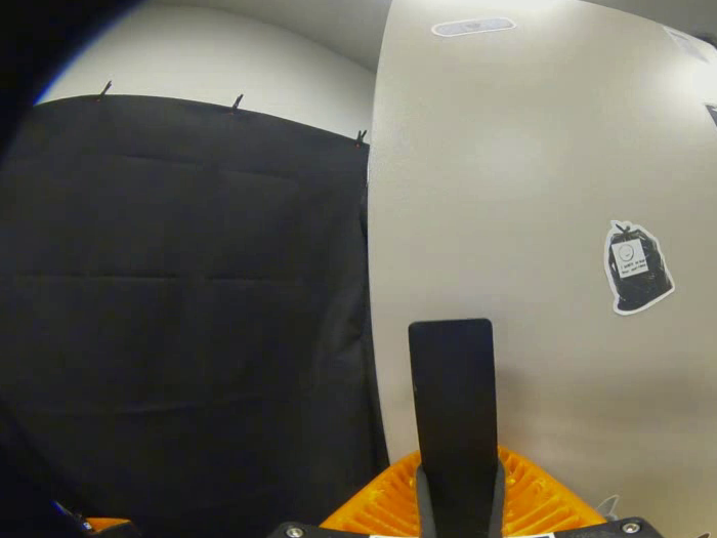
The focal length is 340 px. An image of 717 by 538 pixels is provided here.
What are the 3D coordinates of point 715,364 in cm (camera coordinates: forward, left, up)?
(7.7, -16.0, -4.7)

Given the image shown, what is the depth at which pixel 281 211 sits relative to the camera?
0.93 m

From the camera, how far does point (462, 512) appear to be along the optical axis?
0.325ft

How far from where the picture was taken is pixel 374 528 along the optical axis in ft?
0.24

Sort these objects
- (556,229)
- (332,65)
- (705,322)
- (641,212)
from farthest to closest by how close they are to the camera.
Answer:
(332,65), (556,229), (641,212), (705,322)

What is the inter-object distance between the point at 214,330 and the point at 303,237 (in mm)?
388

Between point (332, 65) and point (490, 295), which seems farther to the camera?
point (332, 65)

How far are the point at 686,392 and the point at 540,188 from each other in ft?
0.49

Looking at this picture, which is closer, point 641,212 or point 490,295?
point 641,212

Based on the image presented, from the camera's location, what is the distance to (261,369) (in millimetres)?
799

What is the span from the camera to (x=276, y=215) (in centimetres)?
92.1

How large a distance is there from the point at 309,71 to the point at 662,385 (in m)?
2.55

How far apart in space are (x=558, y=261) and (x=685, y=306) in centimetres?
7.4

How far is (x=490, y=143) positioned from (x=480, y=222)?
2.39 inches

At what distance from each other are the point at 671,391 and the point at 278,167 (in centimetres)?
103.5

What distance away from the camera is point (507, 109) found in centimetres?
17.6

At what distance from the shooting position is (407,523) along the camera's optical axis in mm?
74

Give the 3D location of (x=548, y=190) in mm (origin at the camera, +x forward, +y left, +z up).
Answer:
(154, -100, 53)

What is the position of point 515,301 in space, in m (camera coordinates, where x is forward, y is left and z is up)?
(0.161, -0.084, -0.019)

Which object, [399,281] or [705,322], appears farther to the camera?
[399,281]

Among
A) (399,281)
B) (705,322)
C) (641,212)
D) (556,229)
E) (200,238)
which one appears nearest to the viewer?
(705,322)

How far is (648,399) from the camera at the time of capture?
99 millimetres

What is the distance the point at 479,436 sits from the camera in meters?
0.11
